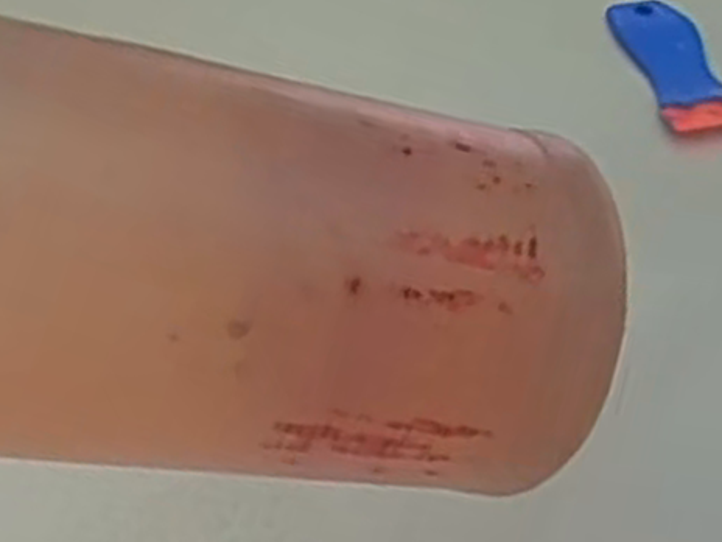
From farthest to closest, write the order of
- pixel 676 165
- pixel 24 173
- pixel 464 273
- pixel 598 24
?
pixel 598 24, pixel 676 165, pixel 464 273, pixel 24 173

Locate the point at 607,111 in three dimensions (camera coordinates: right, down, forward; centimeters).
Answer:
(10.1, -6.6, 50.4)

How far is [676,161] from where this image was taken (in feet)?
1.66

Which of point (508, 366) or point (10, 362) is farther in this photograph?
point (508, 366)

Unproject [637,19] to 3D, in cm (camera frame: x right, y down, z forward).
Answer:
(12.4, -11.3, 55.3)

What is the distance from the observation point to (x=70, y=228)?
0.22 metres

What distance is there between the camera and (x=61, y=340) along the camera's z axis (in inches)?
8.71

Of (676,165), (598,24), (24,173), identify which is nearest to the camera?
(24,173)

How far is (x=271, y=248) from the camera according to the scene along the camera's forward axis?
0.753 ft

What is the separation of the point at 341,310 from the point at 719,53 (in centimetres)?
38.0

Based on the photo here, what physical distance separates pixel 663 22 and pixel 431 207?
0.35 metres

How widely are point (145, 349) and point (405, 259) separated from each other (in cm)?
5.1

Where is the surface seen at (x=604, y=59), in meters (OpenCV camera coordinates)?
(0.105, -0.091, 0.529)

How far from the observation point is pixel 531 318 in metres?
0.25

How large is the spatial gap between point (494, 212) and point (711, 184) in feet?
0.95

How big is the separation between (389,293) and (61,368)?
0.200 feet

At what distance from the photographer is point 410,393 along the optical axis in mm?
242

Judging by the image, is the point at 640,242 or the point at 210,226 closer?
the point at 210,226

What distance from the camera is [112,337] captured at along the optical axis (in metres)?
0.22

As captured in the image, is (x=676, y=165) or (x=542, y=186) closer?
(x=542, y=186)

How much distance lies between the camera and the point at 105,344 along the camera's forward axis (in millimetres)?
223

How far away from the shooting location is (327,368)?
0.770 ft
